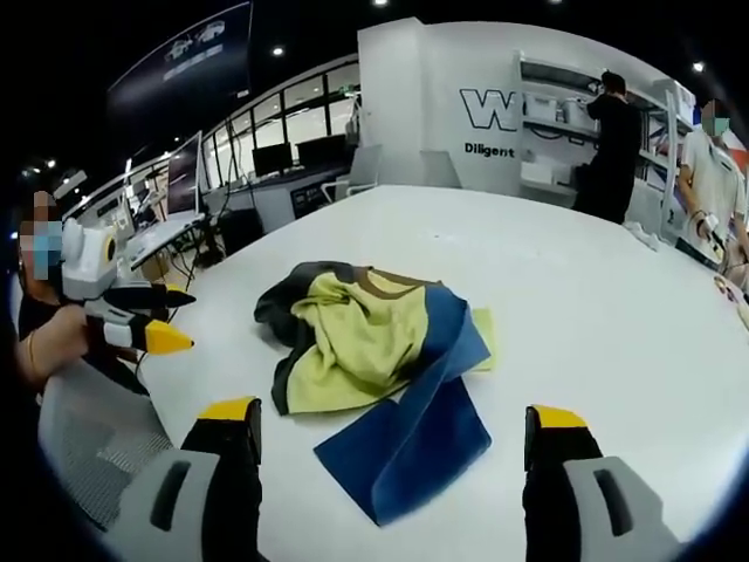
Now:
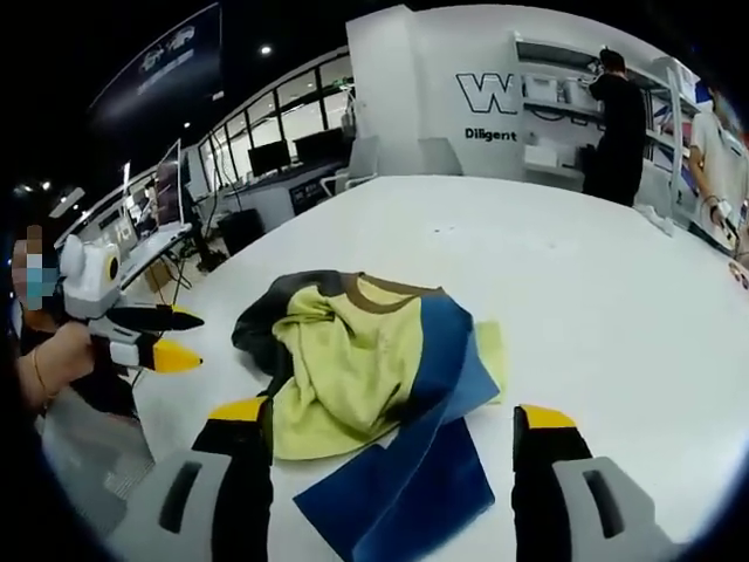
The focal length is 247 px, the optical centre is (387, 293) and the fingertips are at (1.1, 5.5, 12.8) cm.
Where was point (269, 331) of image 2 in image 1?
[289, 311]
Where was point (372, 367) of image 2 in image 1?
[387, 336]
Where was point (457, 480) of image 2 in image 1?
[458, 426]
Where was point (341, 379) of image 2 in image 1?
[359, 345]
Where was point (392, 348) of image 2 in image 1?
[404, 320]
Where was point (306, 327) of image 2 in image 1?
[323, 307]
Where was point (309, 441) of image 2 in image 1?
[331, 396]
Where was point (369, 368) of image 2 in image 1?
[384, 338]
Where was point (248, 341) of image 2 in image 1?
[272, 316]
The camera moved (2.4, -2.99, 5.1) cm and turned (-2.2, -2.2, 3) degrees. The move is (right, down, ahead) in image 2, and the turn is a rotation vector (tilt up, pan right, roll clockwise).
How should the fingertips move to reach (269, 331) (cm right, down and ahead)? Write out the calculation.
In image 1: (289, 311)
Lens distortion: too large to triangulate
Depth ≈ 27.8 cm
Right of the camera ≈ -14.6 cm
Down from the camera ≈ 4.8 cm
From the fingertips = (right, down, depth) - fingertips = (-14.6, 4.8, 27.8) - (1.1, 5.5, 12.8) = (-15.7, -0.7, 15.0) cm
Between the fingers? no
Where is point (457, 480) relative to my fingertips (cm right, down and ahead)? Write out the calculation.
In image 1: (458, 426)
Lens distortion: too large to triangulate
Depth ≈ 13.4 cm
Right of the camera ≈ 4.9 cm
Down from the camera ≈ 13.4 cm
From the fingertips = (right, down, depth) - fingertips = (4.9, 13.4, 13.4) - (1.1, 5.5, 12.8) = (3.8, 7.9, 0.6) cm
Between the fingers? no
